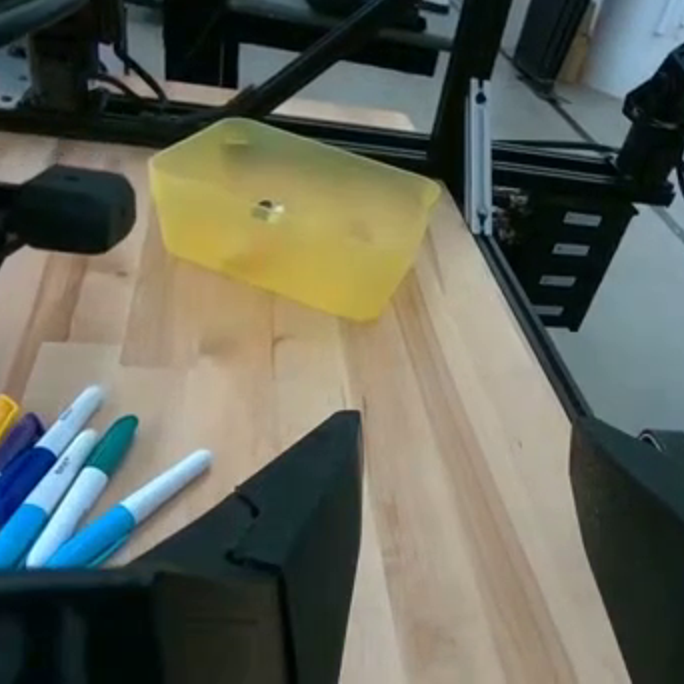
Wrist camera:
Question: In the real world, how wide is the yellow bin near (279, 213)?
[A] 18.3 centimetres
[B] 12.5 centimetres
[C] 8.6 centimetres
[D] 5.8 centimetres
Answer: [A] 18.3 centimetres

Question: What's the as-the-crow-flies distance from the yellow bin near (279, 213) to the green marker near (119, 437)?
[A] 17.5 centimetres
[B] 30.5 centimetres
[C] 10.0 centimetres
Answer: [A] 17.5 centimetres

